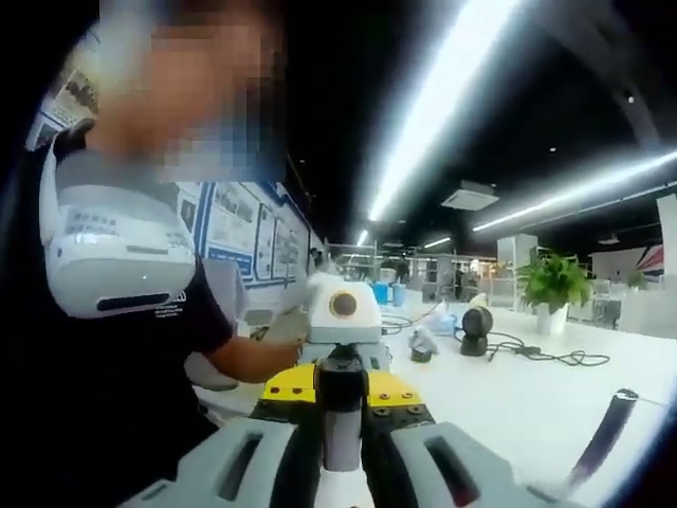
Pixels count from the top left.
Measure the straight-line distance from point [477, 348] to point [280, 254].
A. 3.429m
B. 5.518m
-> A. 3.429m
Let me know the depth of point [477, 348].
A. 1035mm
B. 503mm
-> B. 503mm
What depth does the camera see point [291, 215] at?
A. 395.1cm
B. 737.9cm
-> A. 395.1cm
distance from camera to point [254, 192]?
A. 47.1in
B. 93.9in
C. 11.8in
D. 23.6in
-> B. 93.9in
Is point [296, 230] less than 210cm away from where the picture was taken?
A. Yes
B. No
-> B. No
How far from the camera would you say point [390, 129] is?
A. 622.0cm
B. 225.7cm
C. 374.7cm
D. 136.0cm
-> B. 225.7cm
